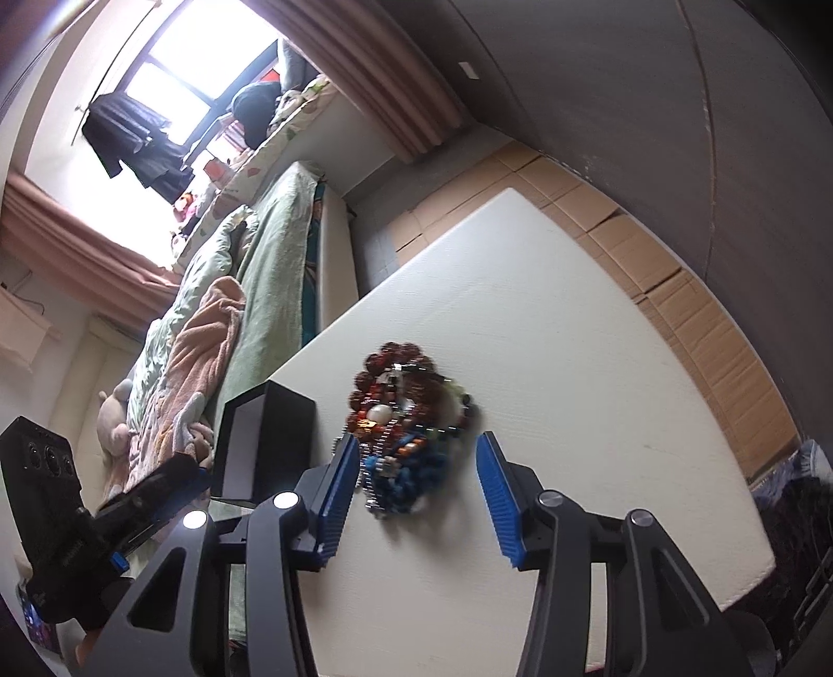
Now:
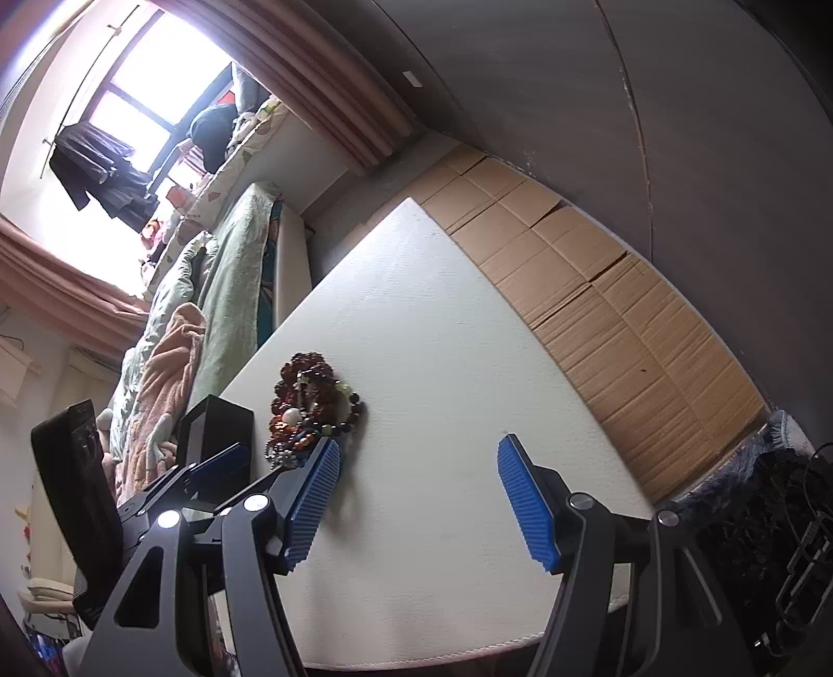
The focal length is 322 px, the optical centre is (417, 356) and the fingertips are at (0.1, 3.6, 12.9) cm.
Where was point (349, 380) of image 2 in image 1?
[456, 378]
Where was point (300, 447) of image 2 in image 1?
[406, 453]
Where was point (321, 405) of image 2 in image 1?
[422, 405]
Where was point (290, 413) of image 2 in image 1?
[379, 411]
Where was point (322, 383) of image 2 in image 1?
[426, 380]
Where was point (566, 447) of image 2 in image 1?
[701, 462]
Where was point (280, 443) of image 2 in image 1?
[366, 444]
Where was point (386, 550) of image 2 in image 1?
[502, 568]
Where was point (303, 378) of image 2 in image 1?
[398, 372]
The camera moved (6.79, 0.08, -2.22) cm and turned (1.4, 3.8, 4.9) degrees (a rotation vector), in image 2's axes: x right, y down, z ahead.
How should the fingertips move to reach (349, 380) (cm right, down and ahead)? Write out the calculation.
Match in image 1: (456, 378)
Lens distortion: small
Corrected for the turn = (456, 378) rotated by (-1.4, -3.8, -4.9) degrees = (437, 383)
Shift in x = 437 - 349 = 88 px
Pixels from centre = 437 - 417 = 20 px
Depth = (focal length × move right - pixels from centre × move ahead) / shift = (322 × 6.79 - 20 × (-2.22)) / 88 = (2186.38 - (-44.4)) / 88 = 2230.78 / 88 = 25.3 cm
Right of the camera = (x - centre x) × depth / focal length = (349 - 417) × 25.3 / 322 = -5.3 cm
Down from the camera = (y - centre y) × depth / focal length = (380 - 356) × 25.3 / 322 = 1.9 cm
Offset = (right, down, depth) - fingertips = (-5.3, 1.9, 25.3) - (0.1, 3.6, 12.9) = (-5.4, -1.7, 12.4) cm
Would closing now pinch that exact spot? no
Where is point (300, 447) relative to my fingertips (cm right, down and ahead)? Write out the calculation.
Match in image 1: (406, 453)
Lens distortion: too large to triangulate
Estimated depth ≈ 20.6 cm
Right of the camera ≈ -8.1 cm
Down from the camera ≈ 6.3 cm
Offset = (right, down, depth) - fingertips = (-8.1, 6.3, 20.6) - (0.1, 3.6, 12.9) = (-8.2, 2.7, 7.7) cm
Would closing now pinch that exact spot? no
